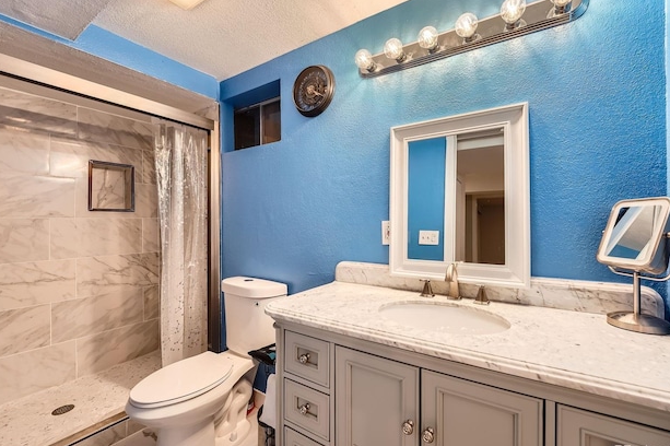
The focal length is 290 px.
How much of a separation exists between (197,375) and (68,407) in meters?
0.97

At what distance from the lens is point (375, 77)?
1.42m

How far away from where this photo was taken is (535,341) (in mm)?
740

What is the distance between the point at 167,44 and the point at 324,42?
34.5 inches

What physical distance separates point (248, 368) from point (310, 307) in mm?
822

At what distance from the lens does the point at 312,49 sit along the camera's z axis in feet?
5.38

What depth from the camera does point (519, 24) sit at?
108 centimetres

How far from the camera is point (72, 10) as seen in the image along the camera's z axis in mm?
1212

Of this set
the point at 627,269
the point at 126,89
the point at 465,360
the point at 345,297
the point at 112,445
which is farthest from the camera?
the point at 126,89

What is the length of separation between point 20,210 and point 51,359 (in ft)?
3.14

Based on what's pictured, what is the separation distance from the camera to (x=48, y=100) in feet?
6.19

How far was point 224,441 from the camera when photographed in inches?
60.1

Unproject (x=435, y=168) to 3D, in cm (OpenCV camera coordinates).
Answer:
(43, -23, 126)

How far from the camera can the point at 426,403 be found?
0.76 metres

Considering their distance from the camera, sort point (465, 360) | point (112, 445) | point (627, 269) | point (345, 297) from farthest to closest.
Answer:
point (112, 445) → point (345, 297) → point (627, 269) → point (465, 360)

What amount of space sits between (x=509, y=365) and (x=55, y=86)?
6.72 ft

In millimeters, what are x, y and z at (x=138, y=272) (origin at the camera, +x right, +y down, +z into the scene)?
(-1553, 395, 2311)

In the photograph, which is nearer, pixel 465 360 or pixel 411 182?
pixel 465 360

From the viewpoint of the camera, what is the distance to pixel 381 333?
32.2 inches

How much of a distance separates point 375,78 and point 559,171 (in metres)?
0.88

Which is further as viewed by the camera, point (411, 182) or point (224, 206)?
point (224, 206)

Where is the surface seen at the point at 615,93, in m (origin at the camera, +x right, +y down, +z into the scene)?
(0.91, -0.42, 0.96)

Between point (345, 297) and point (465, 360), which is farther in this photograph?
point (345, 297)
